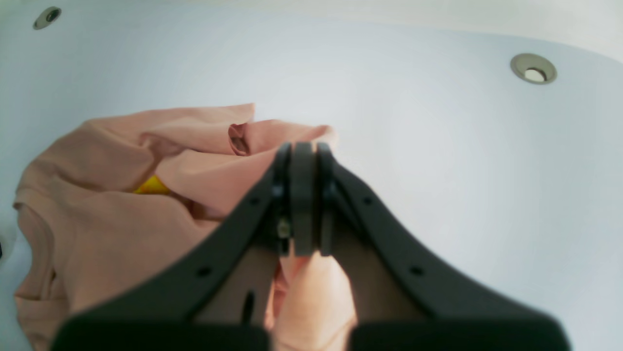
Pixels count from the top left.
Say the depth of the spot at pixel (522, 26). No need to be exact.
0.47m
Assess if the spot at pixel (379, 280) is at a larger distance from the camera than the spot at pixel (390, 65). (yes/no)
No
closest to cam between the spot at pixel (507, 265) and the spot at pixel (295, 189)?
The spot at pixel (295, 189)
